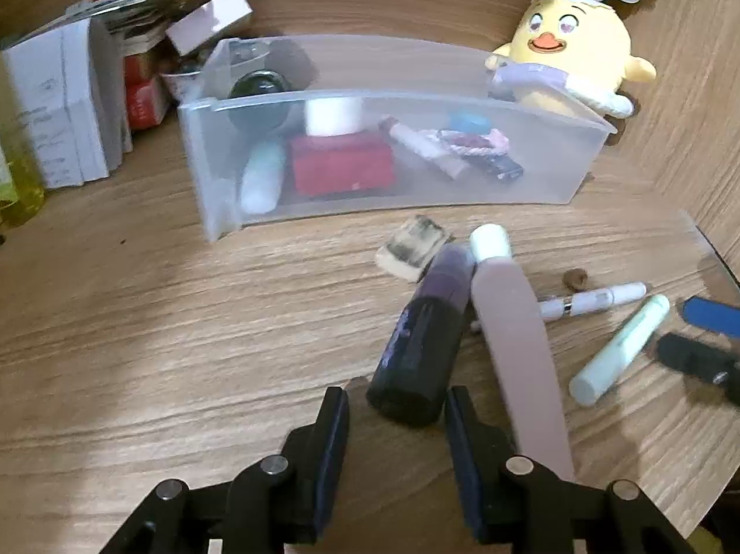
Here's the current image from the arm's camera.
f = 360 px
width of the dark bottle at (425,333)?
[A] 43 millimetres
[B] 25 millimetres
[B] 25 millimetres
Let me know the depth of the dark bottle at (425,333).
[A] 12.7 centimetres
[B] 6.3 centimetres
[A] 12.7 centimetres
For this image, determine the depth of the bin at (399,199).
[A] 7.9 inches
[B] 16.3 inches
[A] 7.9 inches
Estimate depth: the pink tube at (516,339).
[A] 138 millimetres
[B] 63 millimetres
[A] 138 millimetres
